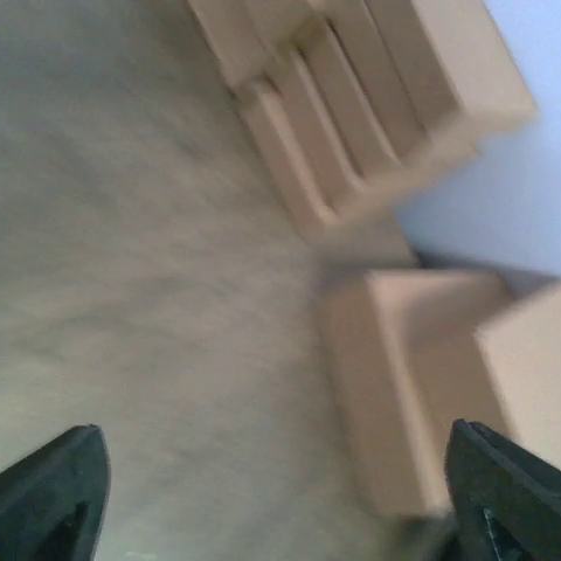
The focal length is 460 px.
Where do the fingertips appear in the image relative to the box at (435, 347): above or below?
below
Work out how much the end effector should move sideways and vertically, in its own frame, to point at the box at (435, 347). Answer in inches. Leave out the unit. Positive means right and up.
4.7, -4.6
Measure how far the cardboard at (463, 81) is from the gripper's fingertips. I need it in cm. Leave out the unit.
33.4
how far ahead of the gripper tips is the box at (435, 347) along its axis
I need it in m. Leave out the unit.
0.222
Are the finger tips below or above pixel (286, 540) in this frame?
above
